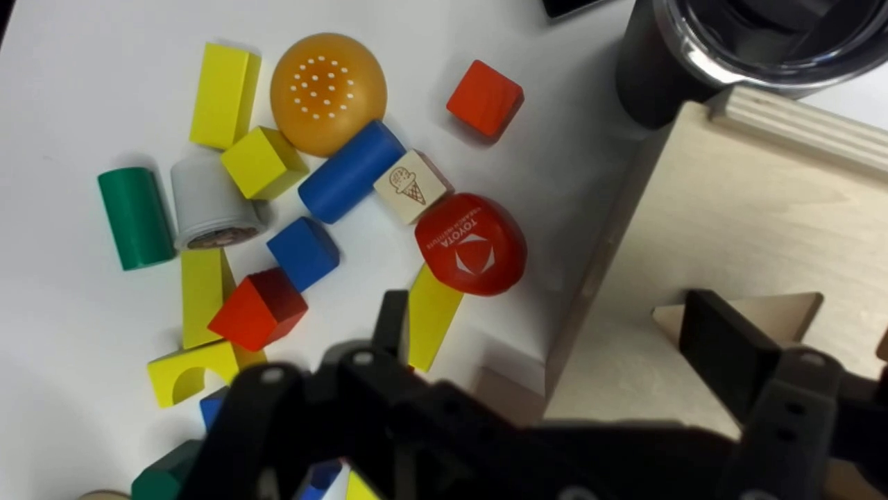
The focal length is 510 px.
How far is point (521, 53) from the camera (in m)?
0.279
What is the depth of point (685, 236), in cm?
15.6
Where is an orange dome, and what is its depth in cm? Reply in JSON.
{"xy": [327, 94], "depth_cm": 27.9}
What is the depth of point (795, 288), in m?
0.151
